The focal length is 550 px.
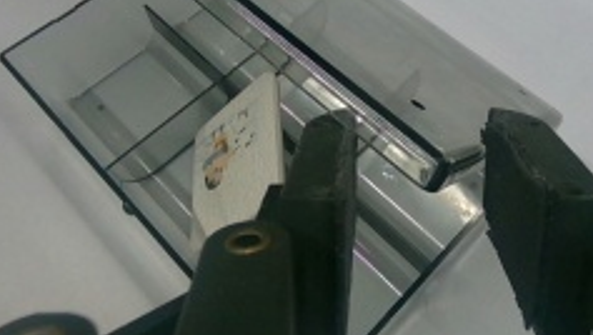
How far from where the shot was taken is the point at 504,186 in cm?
8.8

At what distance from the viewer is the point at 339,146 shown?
0.09 meters

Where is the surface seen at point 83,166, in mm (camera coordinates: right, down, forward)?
(-94, -1, 259)

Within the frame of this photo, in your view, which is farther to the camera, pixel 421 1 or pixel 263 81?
pixel 421 1

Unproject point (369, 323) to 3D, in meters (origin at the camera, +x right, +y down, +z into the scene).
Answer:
(0.029, 0.060, 0.213)

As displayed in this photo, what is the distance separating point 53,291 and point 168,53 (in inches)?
4.66

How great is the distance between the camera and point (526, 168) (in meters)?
0.08

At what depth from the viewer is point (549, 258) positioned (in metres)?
0.07

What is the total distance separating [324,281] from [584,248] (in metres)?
0.04

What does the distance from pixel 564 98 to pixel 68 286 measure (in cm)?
23.0

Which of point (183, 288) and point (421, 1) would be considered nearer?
point (183, 288)

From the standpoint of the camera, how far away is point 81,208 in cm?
25.0

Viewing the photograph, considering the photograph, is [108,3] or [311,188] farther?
[108,3]

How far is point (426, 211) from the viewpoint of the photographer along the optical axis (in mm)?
227

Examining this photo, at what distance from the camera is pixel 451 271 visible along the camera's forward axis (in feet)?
0.71

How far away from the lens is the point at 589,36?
253 mm

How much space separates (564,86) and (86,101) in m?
0.23
